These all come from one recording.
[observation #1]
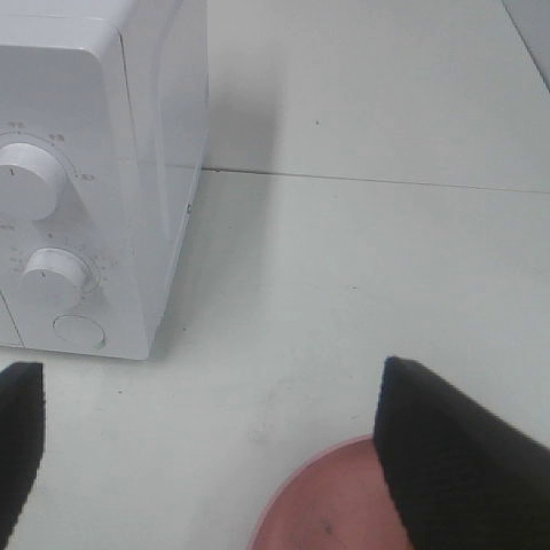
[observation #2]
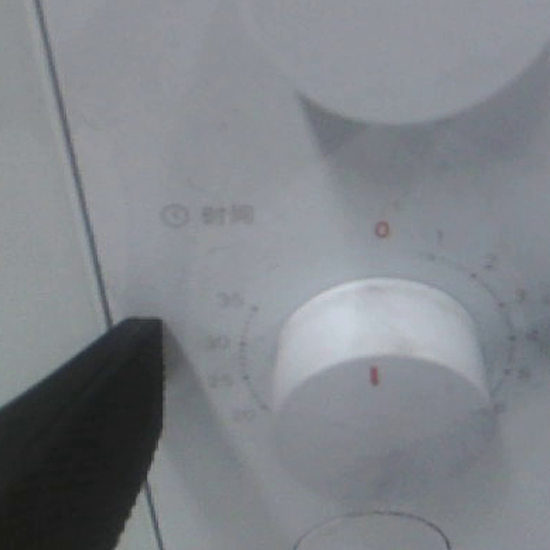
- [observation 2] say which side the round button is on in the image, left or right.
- right
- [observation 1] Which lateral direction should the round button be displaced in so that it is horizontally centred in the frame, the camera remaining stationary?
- right
